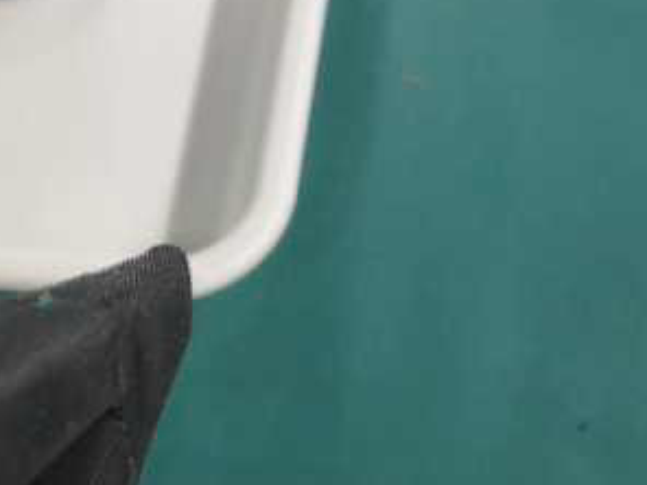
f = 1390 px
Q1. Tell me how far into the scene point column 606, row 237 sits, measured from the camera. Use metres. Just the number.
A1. 0.387

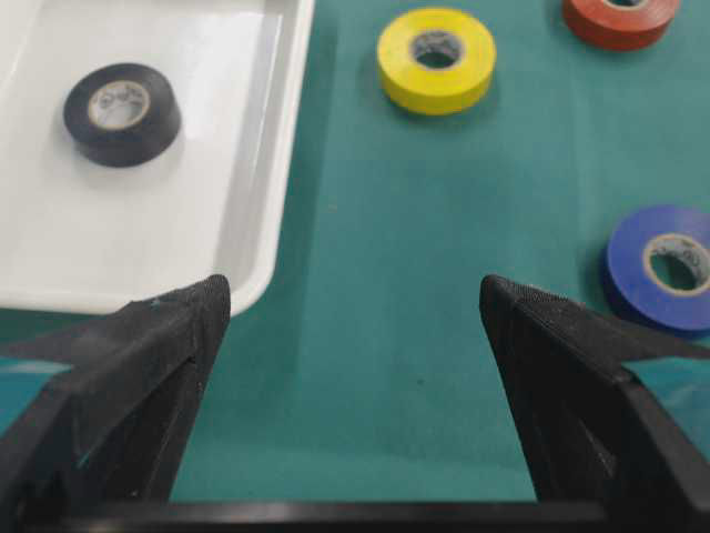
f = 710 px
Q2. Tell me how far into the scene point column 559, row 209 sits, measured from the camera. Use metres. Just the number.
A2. 0.414

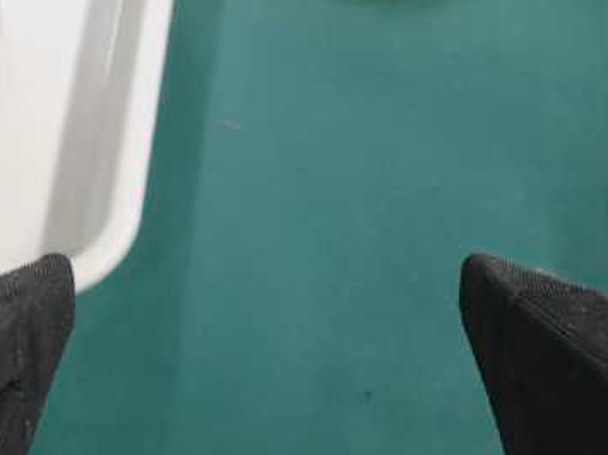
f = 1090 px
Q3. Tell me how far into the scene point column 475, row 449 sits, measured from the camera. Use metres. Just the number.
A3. 0.362

